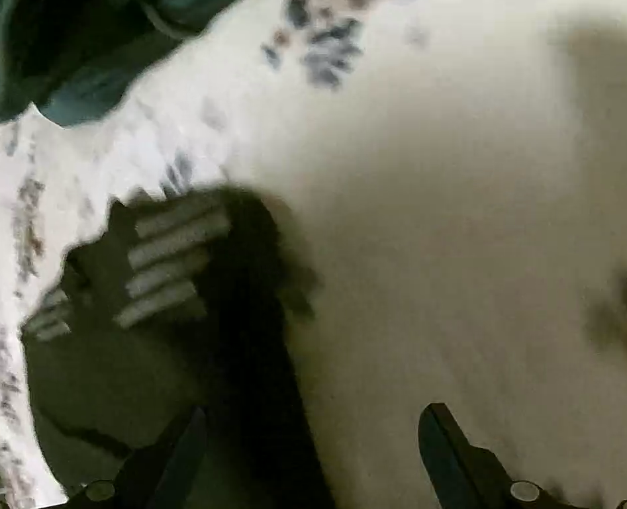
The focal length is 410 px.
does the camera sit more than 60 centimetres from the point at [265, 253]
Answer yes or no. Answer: no
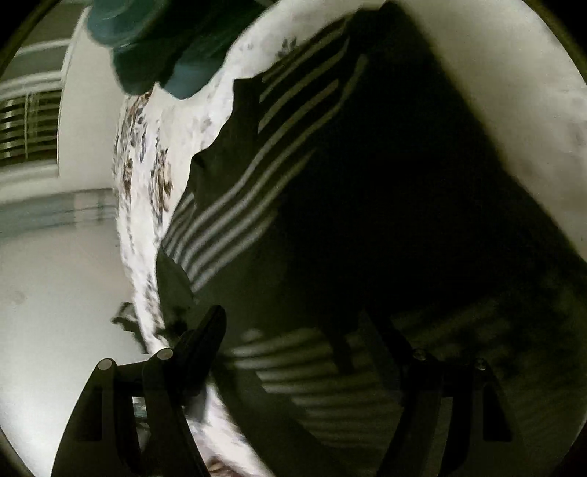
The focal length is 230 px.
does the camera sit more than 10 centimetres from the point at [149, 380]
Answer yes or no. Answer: no
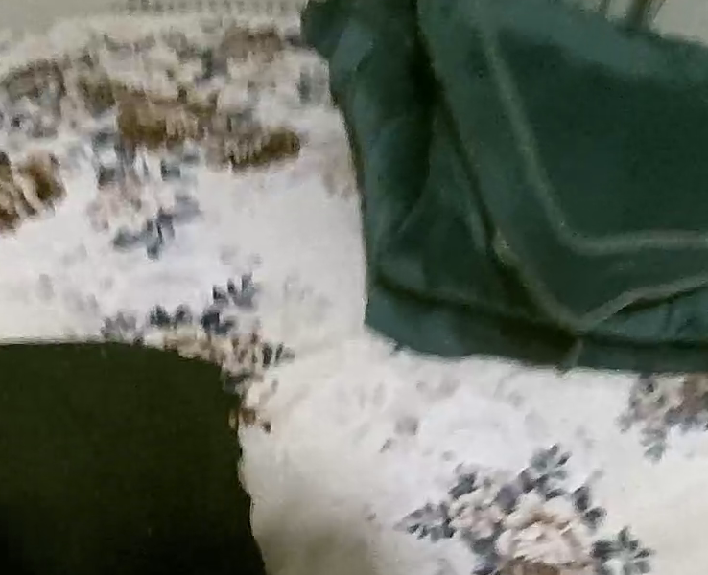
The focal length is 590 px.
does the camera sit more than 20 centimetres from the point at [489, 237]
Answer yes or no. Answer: yes
